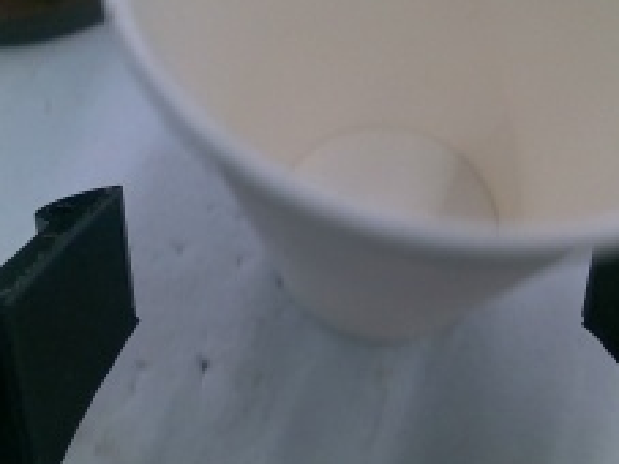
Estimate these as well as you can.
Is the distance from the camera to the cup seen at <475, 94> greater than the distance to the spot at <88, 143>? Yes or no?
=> no
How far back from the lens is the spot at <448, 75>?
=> 134 millimetres
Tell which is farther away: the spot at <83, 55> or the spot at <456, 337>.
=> the spot at <83, 55>
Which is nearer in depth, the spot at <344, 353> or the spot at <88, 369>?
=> the spot at <88, 369>
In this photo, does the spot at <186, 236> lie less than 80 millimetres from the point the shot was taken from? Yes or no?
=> no
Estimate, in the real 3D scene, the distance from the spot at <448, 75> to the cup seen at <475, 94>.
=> 8 millimetres
